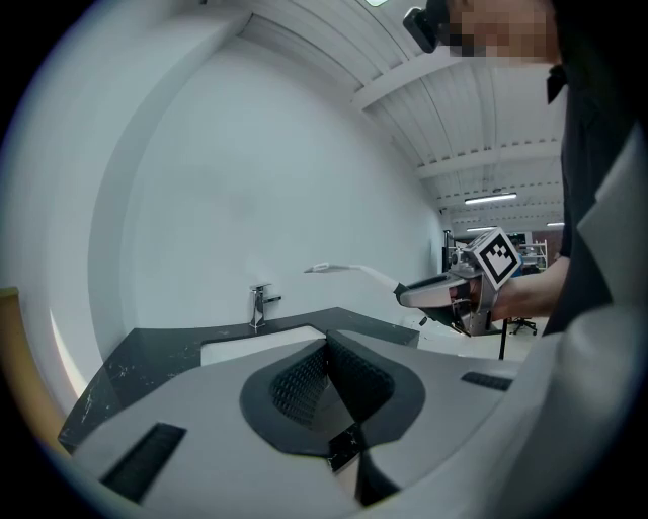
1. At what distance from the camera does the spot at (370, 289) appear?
1102 mm.
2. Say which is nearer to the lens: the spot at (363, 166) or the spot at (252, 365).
The spot at (252, 365).
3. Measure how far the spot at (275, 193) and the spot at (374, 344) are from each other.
721 mm.
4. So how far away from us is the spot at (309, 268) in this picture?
776 mm.
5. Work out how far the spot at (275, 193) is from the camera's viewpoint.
656 mm.
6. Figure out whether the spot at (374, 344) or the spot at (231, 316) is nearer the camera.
The spot at (374, 344).
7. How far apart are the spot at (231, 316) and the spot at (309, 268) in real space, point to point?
423 mm.
